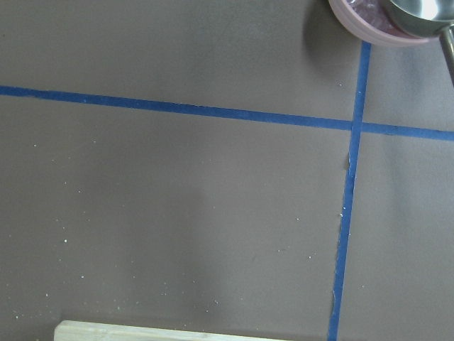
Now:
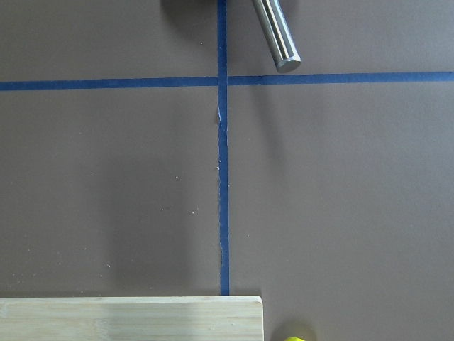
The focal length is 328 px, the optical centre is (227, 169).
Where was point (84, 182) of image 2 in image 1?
[201, 214]
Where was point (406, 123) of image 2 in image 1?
out of view
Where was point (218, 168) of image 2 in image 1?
[341, 215]
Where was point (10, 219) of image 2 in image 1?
[118, 243]
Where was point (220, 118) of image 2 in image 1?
[350, 164]
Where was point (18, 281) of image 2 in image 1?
[119, 308]
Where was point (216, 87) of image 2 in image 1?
[350, 131]
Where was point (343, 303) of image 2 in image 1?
out of view
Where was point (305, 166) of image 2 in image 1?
[429, 223]
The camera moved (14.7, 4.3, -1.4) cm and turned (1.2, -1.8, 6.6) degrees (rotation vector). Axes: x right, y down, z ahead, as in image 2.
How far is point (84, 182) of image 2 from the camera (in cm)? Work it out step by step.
Match in image 1: (201, 214)
Lens distortion: small
Corrected for the turn = (201, 214) rotated by (-1.2, 1.8, -6.6) degrees = (217, 223)
Parallax in x = 217 - 84 = 133 px
Pixels from centre = 217 - 227 = -10 px
Depth = (focal length * move right - pixels from centre * move ahead) / parallax = (328 * 14.7 - (-10) * (-1.4)) / 133 = (4821.6 - 14) / 133 = 4807.6 / 133 = 36.1 cm
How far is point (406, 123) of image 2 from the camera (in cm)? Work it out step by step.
Match in image 1: out of view, so can't triangulate
Depth by eye ~ 35.3 cm
